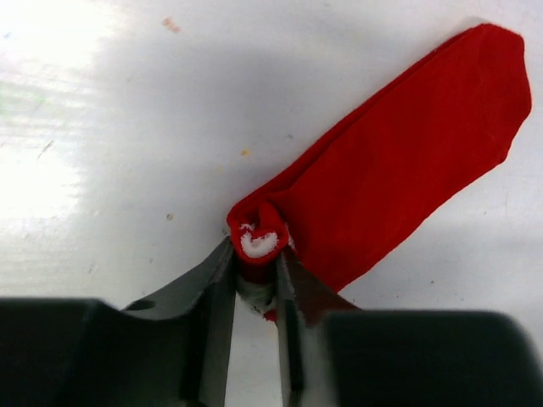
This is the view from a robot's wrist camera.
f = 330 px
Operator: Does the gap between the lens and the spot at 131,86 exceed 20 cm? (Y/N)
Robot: N
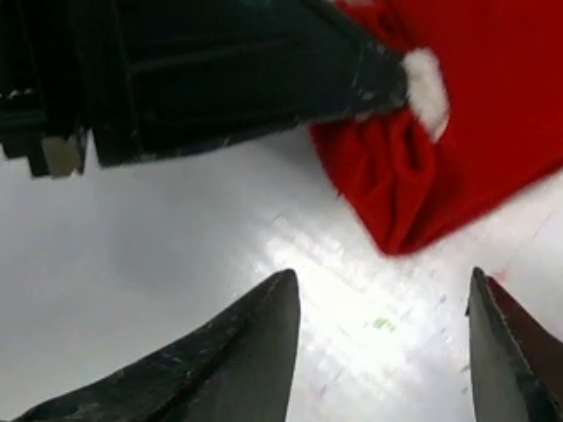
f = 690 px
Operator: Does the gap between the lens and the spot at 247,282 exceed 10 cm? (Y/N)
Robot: Y
